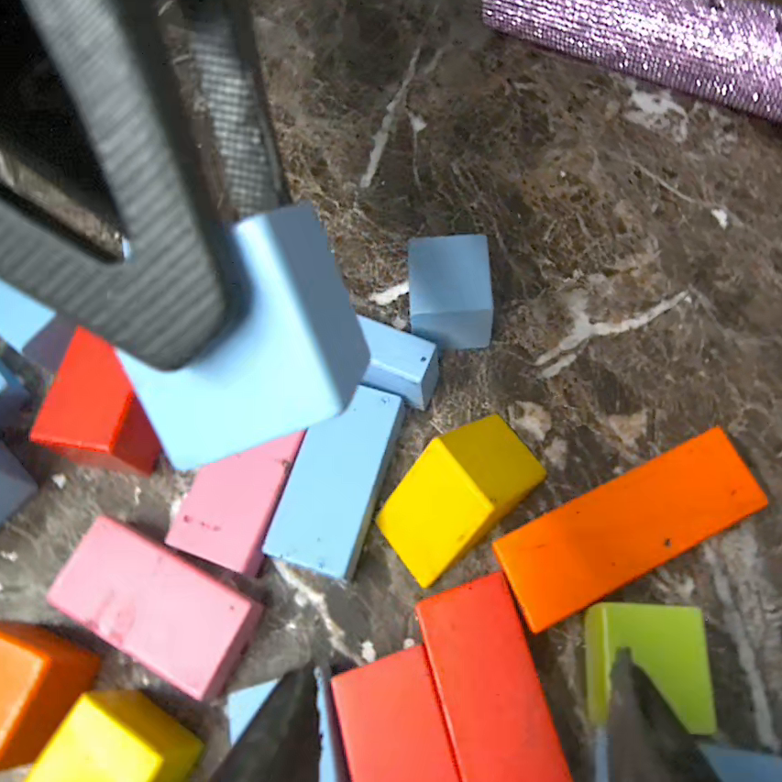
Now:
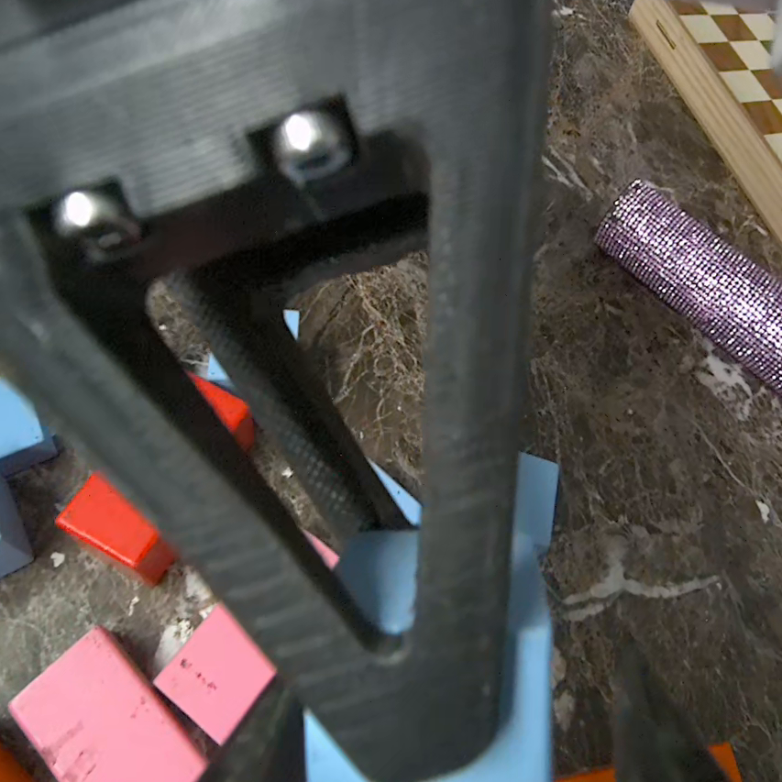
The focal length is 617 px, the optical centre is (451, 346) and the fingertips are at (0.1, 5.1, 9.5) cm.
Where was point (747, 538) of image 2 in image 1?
[709, 248]
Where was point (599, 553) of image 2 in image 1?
[560, 311]
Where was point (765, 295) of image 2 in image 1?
[664, 0]
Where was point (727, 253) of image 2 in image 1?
out of view
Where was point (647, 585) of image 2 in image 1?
[615, 322]
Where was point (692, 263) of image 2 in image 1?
out of view
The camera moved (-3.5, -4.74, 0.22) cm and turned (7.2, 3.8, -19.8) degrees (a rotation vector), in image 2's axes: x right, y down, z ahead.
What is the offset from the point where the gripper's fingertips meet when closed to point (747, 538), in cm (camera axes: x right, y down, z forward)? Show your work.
Match in image 1: (709, 248)
Lens distortion: small, but non-square pixels can throw off triangulation
Estimated depth ≈ 26.7 cm
Right of the camera ≈ 12.8 cm
Down from the camera ≈ 7.8 cm
From the fingertips = (right, down, depth) - fingertips = (12.8, 7.8, 26.7) - (0.1, 5.1, 9.5) = (12.7, 2.7, 17.2) cm
Between the fingers? no
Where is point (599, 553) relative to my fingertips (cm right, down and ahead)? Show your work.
Match in image 1: (560, 311)
Lens distortion: small, but non-square pixels can throw off triangulation
Estimated depth ≈ 24.8 cm
Right of the camera ≈ 6.0 cm
Down from the camera ≈ 7.8 cm
From the fingertips = (right, down, depth) - fingertips = (6.0, 7.8, 24.8) - (0.1, 5.1, 9.5) = (5.9, 2.7, 15.3) cm
Between the fingers? no
